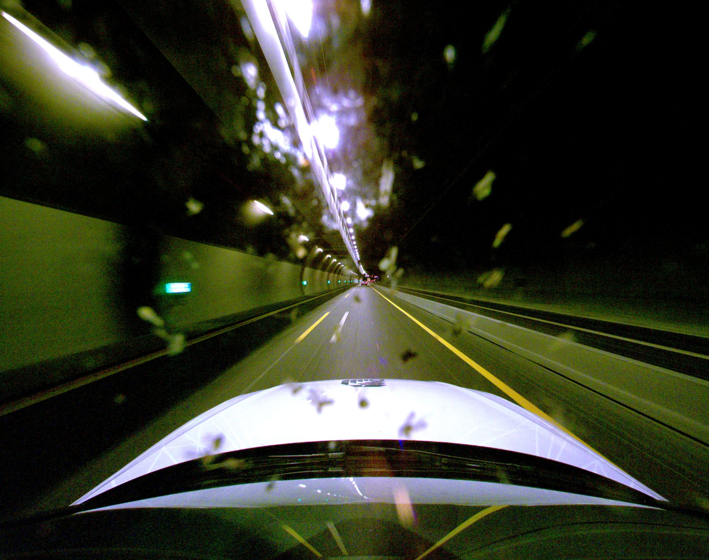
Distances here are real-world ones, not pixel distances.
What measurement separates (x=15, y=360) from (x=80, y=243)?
8.27ft

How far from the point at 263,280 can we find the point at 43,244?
11838 mm

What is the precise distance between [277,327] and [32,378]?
17.5 feet

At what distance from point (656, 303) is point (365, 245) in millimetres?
41028

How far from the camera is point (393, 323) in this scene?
31.3ft

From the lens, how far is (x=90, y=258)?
617 centimetres

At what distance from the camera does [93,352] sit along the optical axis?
5.91 metres

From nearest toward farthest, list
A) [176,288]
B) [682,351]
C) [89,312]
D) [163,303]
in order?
[682,351], [89,312], [163,303], [176,288]

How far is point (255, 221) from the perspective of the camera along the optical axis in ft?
43.2

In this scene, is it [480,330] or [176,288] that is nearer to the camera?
[480,330]

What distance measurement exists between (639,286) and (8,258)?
17.7 meters

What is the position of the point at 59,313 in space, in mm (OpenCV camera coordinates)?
(-6263, 724, 5545)

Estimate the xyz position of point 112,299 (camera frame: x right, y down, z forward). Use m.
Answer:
(-6.30, 0.53, 6.77)

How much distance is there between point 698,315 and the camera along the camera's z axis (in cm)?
813

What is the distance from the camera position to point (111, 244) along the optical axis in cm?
661

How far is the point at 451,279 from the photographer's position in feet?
103

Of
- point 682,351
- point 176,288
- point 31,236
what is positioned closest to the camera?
point 31,236

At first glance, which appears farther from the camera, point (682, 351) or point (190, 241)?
point (190, 241)

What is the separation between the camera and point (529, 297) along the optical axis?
16410 millimetres

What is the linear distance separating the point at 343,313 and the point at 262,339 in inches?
221

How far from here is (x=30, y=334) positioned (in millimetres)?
5004

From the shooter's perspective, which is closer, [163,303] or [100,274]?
[100,274]

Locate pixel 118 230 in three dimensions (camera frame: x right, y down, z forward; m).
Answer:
(-6.09, -1.18, 6.70)
